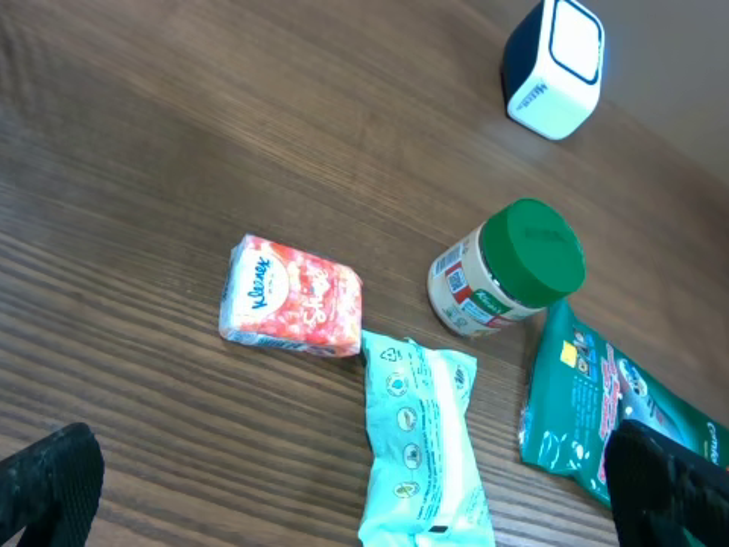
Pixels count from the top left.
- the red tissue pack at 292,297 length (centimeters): 7.4
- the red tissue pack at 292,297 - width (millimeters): 52
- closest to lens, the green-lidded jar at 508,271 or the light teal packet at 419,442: light teal packet
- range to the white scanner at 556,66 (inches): 19.1
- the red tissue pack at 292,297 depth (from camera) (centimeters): 25.7
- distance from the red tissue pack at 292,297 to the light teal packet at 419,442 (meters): 0.099
